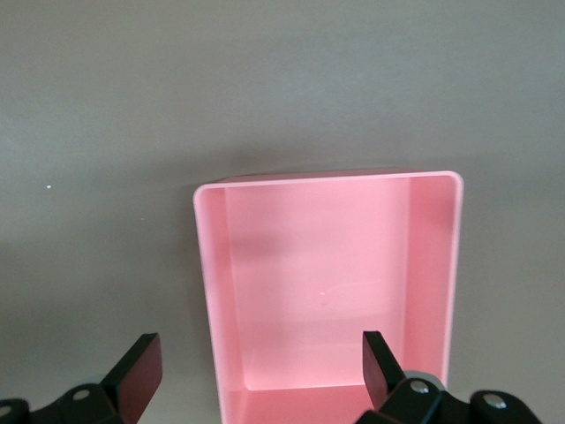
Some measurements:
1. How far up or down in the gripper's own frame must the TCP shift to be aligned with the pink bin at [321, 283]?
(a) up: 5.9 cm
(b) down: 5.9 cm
(b)
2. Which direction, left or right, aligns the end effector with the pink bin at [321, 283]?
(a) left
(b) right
(b)
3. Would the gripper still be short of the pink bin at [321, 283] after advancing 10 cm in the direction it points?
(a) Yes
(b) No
(a)
